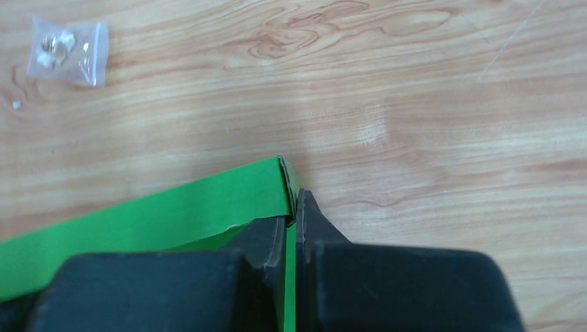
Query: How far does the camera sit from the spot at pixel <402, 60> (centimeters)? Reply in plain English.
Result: About 18.7 centimeters from the camera.
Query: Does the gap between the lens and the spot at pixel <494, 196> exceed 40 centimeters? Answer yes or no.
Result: No.
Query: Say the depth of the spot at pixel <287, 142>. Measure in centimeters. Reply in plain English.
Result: Somewhere near 19.0 centimeters.
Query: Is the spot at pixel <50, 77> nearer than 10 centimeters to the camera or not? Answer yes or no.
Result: No.
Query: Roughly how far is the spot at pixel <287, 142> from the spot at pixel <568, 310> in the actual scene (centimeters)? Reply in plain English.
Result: About 19.3 centimeters, straight-line.
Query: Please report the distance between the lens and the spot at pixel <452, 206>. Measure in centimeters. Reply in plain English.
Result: Roughly 18.1 centimeters from the viewpoint.
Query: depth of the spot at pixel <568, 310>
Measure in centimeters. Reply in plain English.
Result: The spot at pixel <568, 310> sits about 17.3 centimeters away.
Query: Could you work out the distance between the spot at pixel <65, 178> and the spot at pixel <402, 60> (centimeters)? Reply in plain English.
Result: My estimate is 23.7 centimeters.
